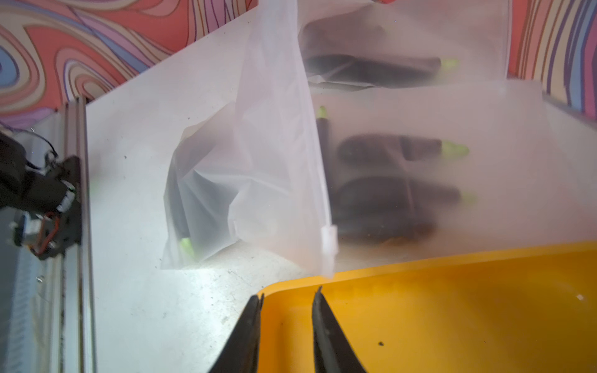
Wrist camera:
For this image, determine the depth of the spot at pixel 380,353. (in centimetres) Return JSON.
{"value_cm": 21.9}
In this picture, how far from the camera is the spot at pixel 146,104 (centimetres)? Return JSON.
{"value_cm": 48.0}
The spot at pixel 92,152 and the spot at pixel 369,310: which one is nearer to the camera? Return JSON.
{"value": "spot at pixel 369,310"}
Looking at this photo, what's the depth of the spot at pixel 295,290 (centimetres)? Return JSON.
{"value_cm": 21.6}
how far away is the spot at pixel 428,360 from the camera in this shot
(in centimetres) Return JSON.
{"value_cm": 20.9}
What's the distance between the spot at pixel 380,353 and the spot at pixel 369,310 (centimetres)? Return JSON.
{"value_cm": 3.7}
Estimate how far from the lens the spot at pixel 535,338 is. (in centimetres) Return JSON.
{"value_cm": 20.0}
Estimate, in the real 3D scene, the distance from the spot at pixel 146,104 to the spot at pixel 295,290. (in centimetres) Return JSON.
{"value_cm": 50.6}
